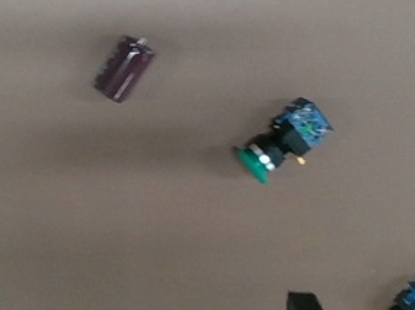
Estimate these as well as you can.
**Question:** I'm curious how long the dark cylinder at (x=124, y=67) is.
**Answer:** 5.7 centimetres

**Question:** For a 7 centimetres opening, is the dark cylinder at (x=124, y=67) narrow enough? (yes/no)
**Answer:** yes

